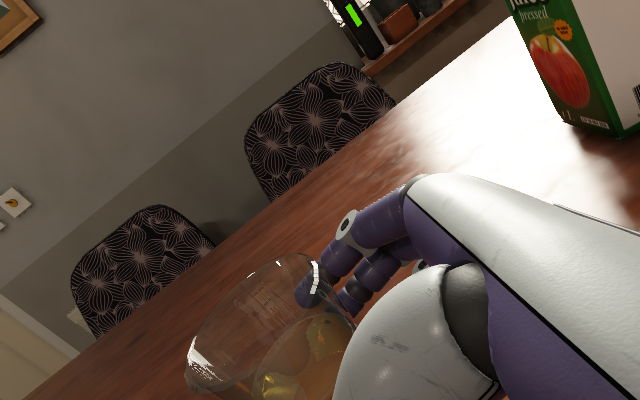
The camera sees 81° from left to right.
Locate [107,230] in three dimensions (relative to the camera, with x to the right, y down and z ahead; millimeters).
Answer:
(-759, 109, 1329)

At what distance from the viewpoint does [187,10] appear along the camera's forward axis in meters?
1.17

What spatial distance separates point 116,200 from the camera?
130.4 cm

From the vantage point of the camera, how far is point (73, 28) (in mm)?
1133

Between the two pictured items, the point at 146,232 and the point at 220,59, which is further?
the point at 220,59

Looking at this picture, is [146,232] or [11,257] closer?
[146,232]

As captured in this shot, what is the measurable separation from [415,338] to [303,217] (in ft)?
1.50

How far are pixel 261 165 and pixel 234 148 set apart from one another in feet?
1.22

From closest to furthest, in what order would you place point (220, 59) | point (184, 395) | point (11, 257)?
point (184, 395), point (220, 59), point (11, 257)

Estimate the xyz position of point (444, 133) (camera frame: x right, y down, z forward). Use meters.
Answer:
(0.151, -0.081, 0.452)

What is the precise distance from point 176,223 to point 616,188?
0.99 m

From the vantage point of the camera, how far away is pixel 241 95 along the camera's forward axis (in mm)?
1268

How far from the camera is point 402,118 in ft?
1.96

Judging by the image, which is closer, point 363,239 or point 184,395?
point 363,239

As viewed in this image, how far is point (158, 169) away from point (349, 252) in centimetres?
126.5

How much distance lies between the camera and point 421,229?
0.11m

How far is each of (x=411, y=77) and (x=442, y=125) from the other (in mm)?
952

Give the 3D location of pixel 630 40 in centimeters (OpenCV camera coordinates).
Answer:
(19.3, -9.9, 23.1)

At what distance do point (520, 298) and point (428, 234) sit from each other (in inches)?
1.57

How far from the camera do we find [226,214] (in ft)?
4.54

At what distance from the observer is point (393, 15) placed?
1.21 meters

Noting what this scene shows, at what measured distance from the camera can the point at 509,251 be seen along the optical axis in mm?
73

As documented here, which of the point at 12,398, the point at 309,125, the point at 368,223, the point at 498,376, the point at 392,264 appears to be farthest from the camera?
the point at 12,398
